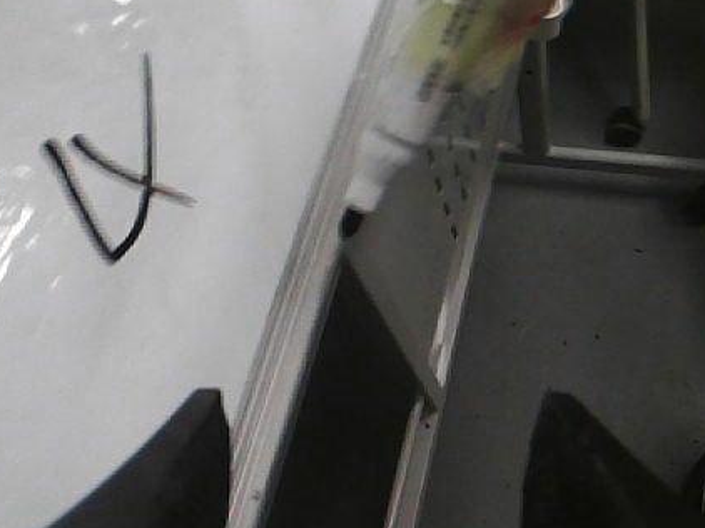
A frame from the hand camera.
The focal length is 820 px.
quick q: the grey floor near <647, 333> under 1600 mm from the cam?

Yes

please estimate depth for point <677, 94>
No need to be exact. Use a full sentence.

The depth of point <677, 94> is 1237 mm.

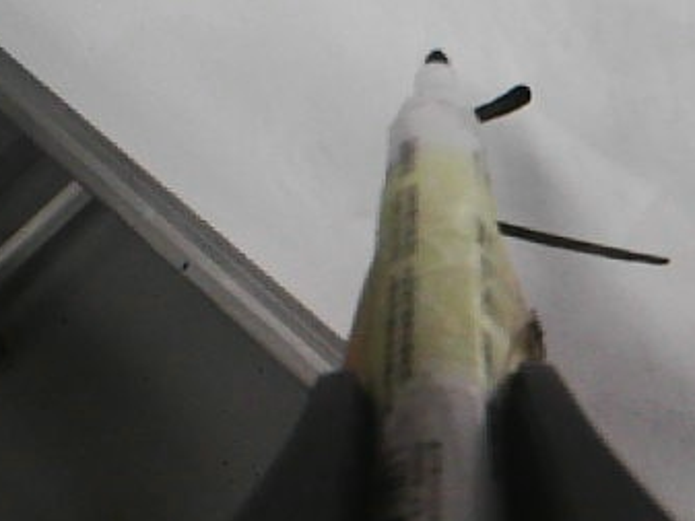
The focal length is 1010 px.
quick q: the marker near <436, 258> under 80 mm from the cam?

No

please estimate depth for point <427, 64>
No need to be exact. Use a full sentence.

The depth of point <427, 64> is 178 mm.

